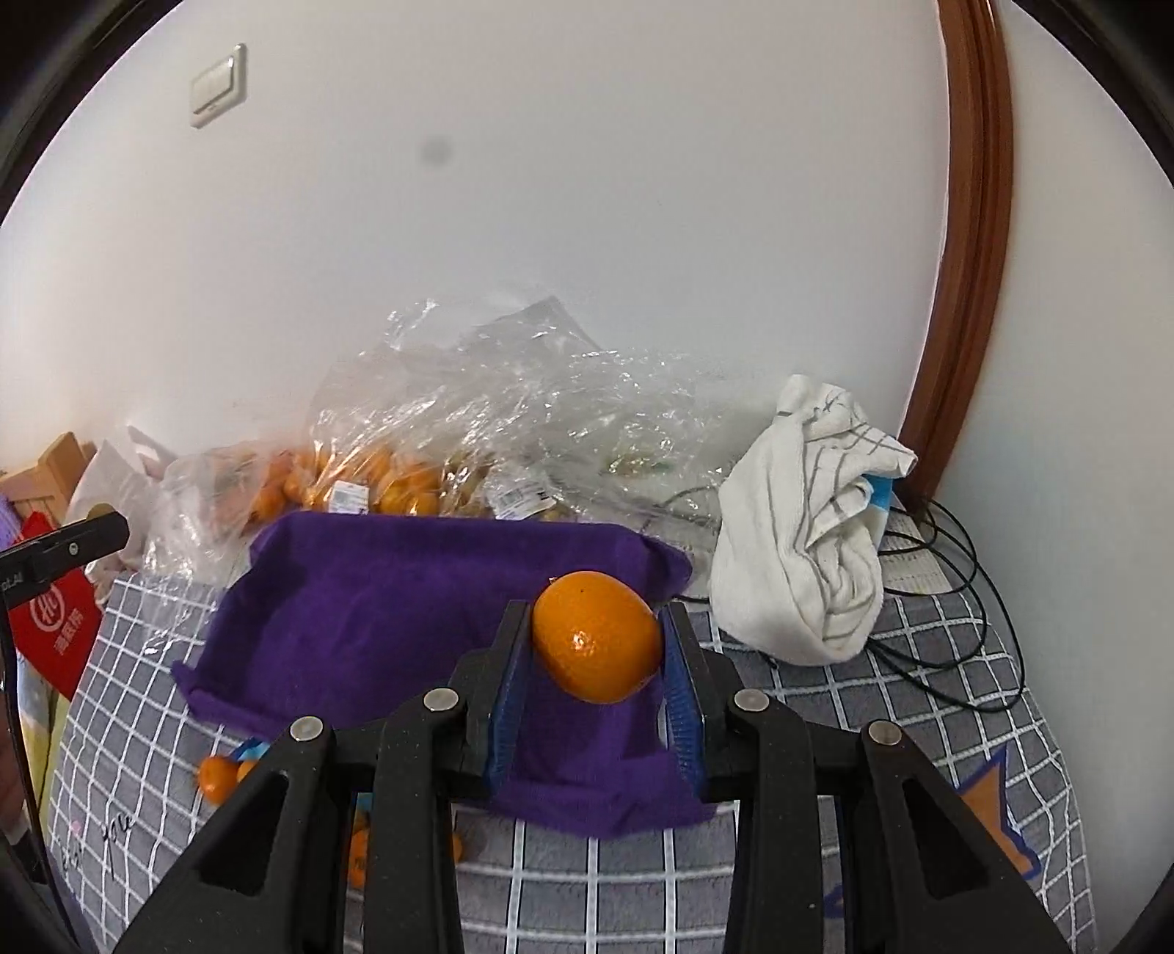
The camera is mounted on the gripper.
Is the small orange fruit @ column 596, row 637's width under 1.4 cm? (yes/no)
No.
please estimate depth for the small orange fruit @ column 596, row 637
10.1 cm.
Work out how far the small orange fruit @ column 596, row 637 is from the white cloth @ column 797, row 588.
20.7 cm.
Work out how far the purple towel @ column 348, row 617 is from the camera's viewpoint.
32.2 cm.
